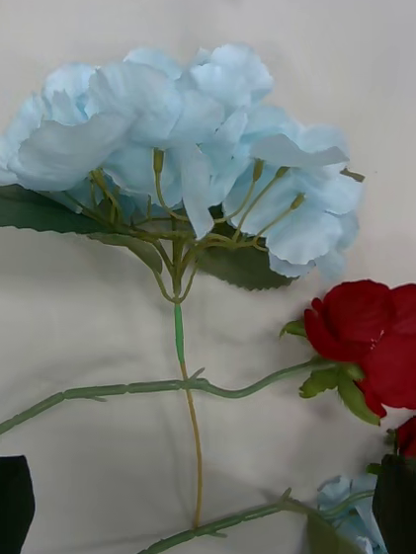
* **measured depth of the spot at pixel (x=227, y=322):** 24.8 cm
* **distance between the spot at pixel (x=94, y=371) and the spot at pixel (x=370, y=76):** 24.9 cm
* **d(the spot at pixel (x=183, y=458), the spot at pixel (x=78, y=394)):** 8.5 cm
* **the spot at pixel (x=183, y=458) camera range:** 25.9 cm
* **sensor-to-spot at pixel (x=393, y=135) distance:** 25.2 cm
* **the spot at pixel (x=94, y=371) z distance from camera:** 23.1 cm
